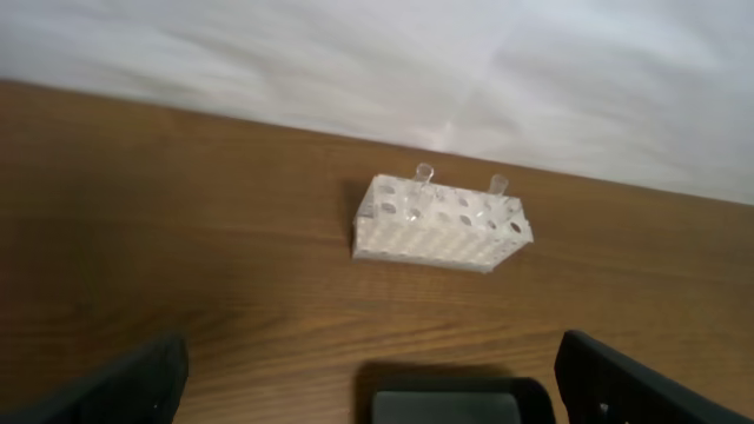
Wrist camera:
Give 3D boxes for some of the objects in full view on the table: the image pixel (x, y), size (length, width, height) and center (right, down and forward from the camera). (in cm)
- white test tube rack: [417, 220]; [18.5, 7.5, 9.0]; [6.7, 1.4, 44.5] cm

